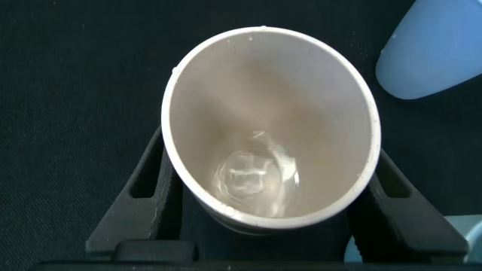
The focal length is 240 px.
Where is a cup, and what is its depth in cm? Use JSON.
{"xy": [268, 97], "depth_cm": 12.7}
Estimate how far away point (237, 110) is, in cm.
13.3
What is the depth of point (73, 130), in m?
0.20
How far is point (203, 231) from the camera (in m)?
0.17
